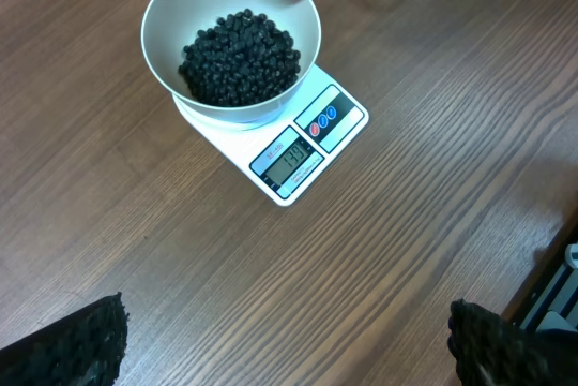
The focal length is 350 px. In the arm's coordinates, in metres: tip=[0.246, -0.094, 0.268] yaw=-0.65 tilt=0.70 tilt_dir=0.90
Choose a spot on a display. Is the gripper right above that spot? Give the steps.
Display: at (287, 159)
Going straight down, the gripper lands at: (289, 288)
Offset right in the image ≈ -0.004 m
Offset up in the image ≈ 0.138 m
Image right, in the arm's axes = (cos(yaw), sin(yaw)) = (cos(-0.65), sin(-0.65)) = (0.796, -0.605)
Image up, in the arm's axes = (-sin(yaw), cos(yaw)) = (0.605, 0.796)
Move = offset right × image right + offset up × image up = -0.004 × (0.796, -0.605) + 0.138 × (0.605, 0.796) = (0.080, 0.112) m
New position = tip + move = (0.246, -0.094) + (0.080, 0.112) = (0.326, 0.018) m
Length of the move = √(0.080² + 0.112²) = 0.138 m
Lined up (within 0.02 m)? 0.138 ≥ 0.02, so no
